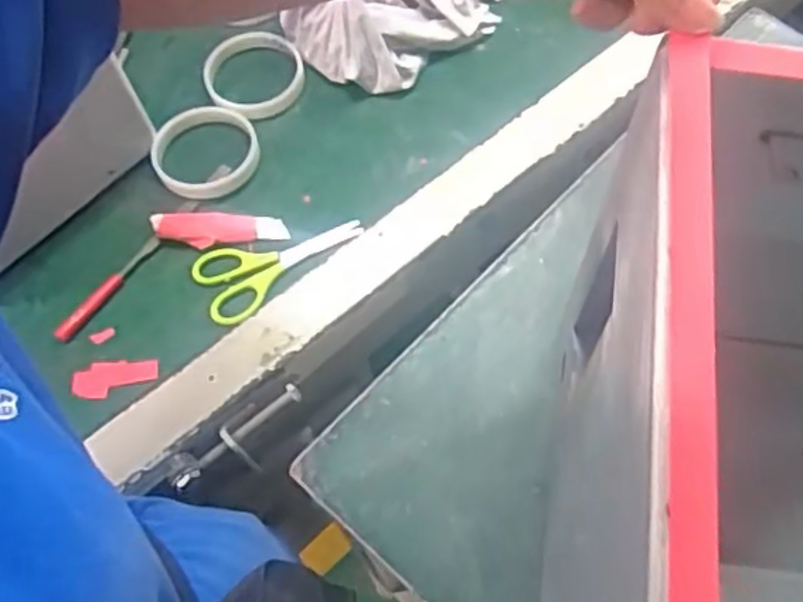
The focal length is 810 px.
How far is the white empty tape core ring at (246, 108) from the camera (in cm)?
70.6
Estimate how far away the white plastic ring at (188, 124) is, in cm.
66.5
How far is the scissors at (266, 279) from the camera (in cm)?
63.0
